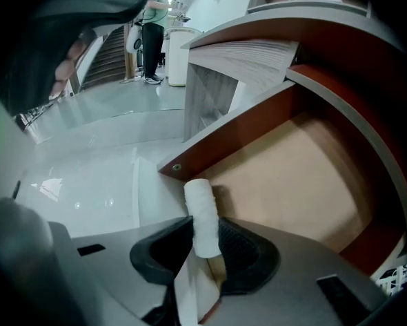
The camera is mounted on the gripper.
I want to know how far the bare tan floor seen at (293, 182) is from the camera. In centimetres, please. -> That's 9.5cm.
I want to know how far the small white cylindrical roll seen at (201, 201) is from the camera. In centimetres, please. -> That's 10.7cm.
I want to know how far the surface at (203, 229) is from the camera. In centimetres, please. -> That's 9.9cm.
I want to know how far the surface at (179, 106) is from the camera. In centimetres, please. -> That's 78.9cm.
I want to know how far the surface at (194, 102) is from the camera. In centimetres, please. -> That's 64.6cm.
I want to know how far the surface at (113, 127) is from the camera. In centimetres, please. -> That's 64.2cm.
